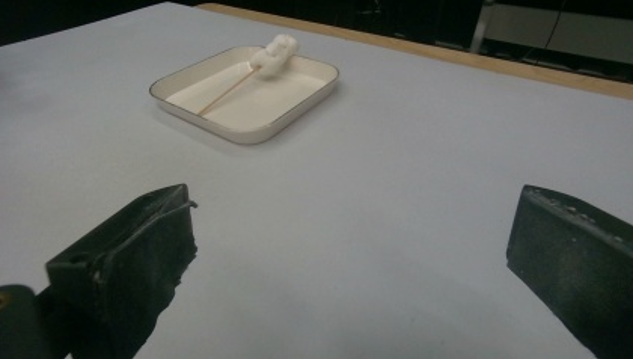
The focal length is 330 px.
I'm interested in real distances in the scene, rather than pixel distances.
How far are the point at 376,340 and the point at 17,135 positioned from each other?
348 mm

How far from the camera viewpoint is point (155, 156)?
0.876 feet

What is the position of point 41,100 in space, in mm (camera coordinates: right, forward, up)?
(-289, 341, 83)

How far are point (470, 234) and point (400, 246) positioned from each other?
1.81 inches

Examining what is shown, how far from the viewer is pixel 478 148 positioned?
0.27 meters

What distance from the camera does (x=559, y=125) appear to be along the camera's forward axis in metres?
0.29

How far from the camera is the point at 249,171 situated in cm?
25.0

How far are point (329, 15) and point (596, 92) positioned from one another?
4.606ft

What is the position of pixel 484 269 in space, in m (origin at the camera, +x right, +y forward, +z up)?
(0.095, 0.184, -0.051)

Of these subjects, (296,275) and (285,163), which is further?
(285,163)

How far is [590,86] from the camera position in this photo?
14.61 inches

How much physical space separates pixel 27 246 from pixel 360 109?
0.27 metres

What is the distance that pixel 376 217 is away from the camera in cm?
21.4

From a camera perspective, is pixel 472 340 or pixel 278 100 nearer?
pixel 472 340

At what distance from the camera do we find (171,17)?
557 mm

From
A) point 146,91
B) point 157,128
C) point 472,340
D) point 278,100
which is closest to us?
point 472,340

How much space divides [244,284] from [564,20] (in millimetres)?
1713

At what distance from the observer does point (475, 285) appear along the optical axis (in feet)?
0.58

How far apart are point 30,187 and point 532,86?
0.47m

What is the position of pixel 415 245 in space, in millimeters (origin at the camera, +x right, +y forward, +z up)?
(59, 197, -40)

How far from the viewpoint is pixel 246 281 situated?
0.594 feet

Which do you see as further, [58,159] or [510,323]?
[58,159]

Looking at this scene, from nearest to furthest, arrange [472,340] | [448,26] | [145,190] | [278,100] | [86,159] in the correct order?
[472,340] → [145,190] → [86,159] → [278,100] → [448,26]
